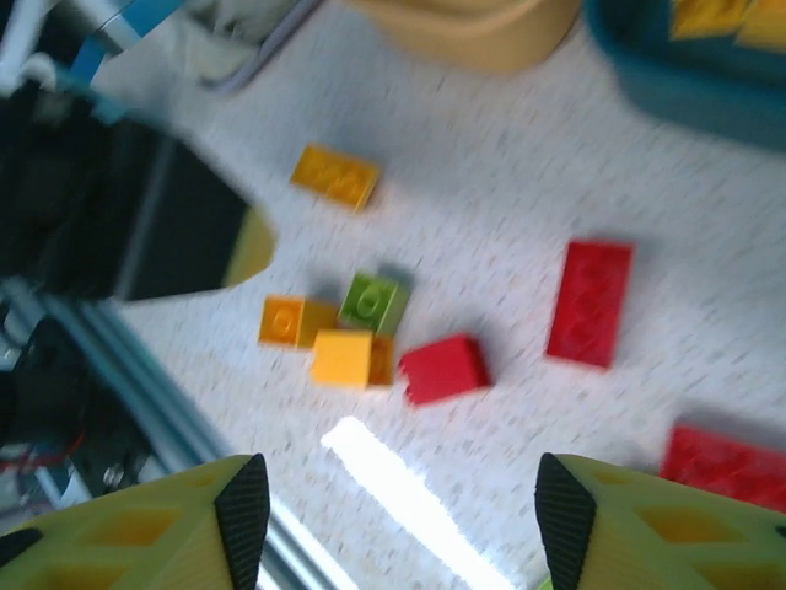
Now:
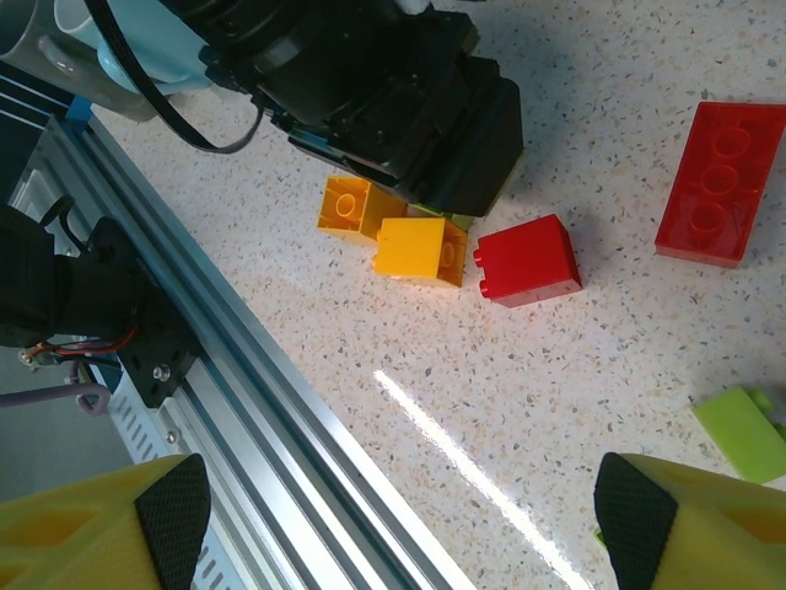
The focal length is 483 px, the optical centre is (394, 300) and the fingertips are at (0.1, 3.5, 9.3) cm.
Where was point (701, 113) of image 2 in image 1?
[570, 248]
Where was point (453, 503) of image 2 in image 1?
[398, 587]
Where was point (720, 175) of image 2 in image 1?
[589, 298]
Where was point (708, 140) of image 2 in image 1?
[577, 270]
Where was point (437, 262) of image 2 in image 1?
[367, 373]
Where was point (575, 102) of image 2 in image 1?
[475, 225]
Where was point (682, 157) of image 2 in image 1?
[561, 279]
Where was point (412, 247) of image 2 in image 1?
[344, 359]
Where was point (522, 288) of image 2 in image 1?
[439, 398]
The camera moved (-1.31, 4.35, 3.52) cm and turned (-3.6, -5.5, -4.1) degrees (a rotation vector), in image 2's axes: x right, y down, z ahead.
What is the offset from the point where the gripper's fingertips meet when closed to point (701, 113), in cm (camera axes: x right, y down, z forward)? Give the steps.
Same point in image 1: (570, 248)
Lens distortion: small
Without the rotation = (570, 248) rotated by (3.6, 5.5, 4.1) degrees = (631, 229)
Shift in y = 229 - 113 = 116 px
Pixels from centre = 229 - 300 = -71 px
Depth = (focal length * move down - pixels from centre * move ahead) / shift = (483 * 4.35 - (-71) * 3.52) / 116 = (2101.05 - (-249.92)) / 116 = 2350.97 / 116 = 20.3 cm
Right of the camera ~ 13.1 cm
Down from the camera ~ -7.9 cm
From the fingertips = (right, down, depth) - fingertips = (13.1, -7.9, 20.3) - (0.1, 3.5, 9.3) = (13.0, -11.4, 11.0) cm
Is that point where the fingertips would close? no
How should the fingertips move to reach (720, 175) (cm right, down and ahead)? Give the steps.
Same point in image 1: (589, 298)
Lens distortion: small
Without the rotation = (589, 298) rotated by (3.6, 5.5, 4.1) degrees = (646, 283)
Shift in y = 283 - 175 = 108 px
Pixels from centre = 283 - 300 = -17 px
Depth = (focal length * move down - pixels from centre * move ahead) / shift = (483 * 4.35 - (-17) * 3.52) / 108 = (2101.05 - (-59.84)) / 108 = 2160.89 / 108 = 20.0 cm
Right of the camera ~ 13.7 cm
Down from the camera ~ -5.2 cm
From the fingertips = (right, down, depth) - fingertips = (13.7, -5.2, 20.0) - (0.1, 3.5, 9.3) = (13.6, -8.7, 10.7) cm
Is that point where the fingertips would close? no
